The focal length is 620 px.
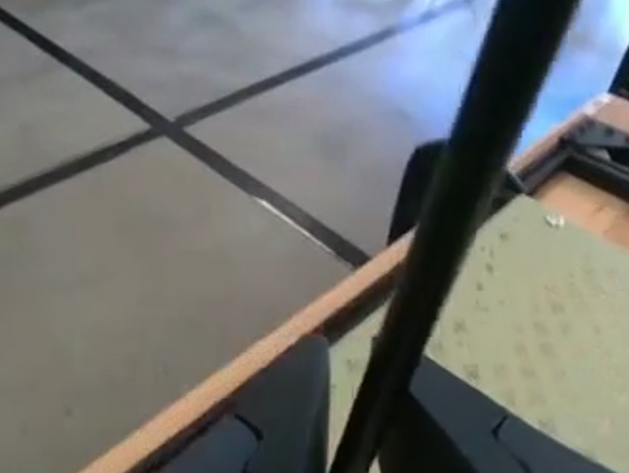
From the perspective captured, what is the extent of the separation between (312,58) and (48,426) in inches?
76.24

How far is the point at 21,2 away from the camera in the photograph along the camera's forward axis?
9.537 feet

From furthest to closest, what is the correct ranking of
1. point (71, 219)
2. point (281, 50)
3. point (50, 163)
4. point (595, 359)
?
point (281, 50), point (50, 163), point (71, 219), point (595, 359)

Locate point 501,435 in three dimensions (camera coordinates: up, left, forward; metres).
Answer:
(-0.022, -0.021, 0.069)

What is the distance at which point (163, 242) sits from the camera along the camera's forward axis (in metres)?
1.767

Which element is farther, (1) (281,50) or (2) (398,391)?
(1) (281,50)

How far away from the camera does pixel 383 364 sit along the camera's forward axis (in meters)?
0.076

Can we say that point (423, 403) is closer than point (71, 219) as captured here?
Yes

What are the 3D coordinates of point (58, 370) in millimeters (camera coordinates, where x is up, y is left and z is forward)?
(-310, 594, 1402)

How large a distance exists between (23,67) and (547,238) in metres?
2.583

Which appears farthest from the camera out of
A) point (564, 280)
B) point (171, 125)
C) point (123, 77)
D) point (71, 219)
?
point (123, 77)

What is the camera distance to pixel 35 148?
6.716 ft

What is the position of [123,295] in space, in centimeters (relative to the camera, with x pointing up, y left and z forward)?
(-15.5, 50.0, 159.7)

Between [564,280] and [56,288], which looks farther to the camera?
[56,288]

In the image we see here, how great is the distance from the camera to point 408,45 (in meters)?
2.905

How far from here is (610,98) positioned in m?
0.730

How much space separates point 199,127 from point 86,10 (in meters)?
1.143

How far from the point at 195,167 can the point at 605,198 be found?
1.624 metres

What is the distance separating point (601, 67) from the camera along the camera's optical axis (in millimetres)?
2780

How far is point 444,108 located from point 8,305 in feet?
5.704

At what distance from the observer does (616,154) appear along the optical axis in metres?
0.614

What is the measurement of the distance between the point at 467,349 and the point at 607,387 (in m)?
0.055

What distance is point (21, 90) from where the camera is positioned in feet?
7.625
